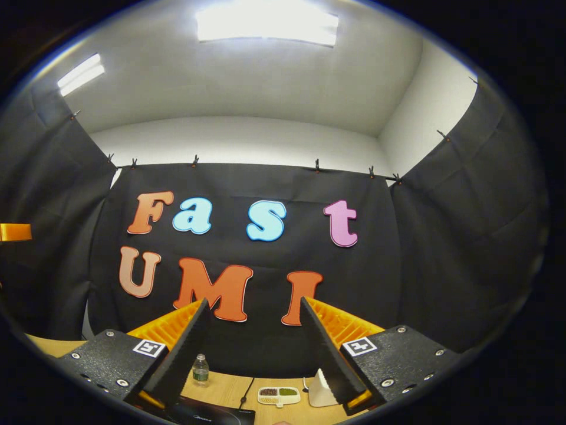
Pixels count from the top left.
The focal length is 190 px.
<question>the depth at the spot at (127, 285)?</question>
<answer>~67.9 cm</answer>
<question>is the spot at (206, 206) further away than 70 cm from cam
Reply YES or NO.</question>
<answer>YES</answer>
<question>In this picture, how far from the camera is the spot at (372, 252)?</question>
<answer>~91.3 cm</answer>
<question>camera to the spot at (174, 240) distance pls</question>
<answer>~83.7 cm</answer>
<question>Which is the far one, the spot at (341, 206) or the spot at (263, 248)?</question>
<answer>the spot at (341, 206)</answer>
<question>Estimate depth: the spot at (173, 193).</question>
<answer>~99.0 cm</answer>
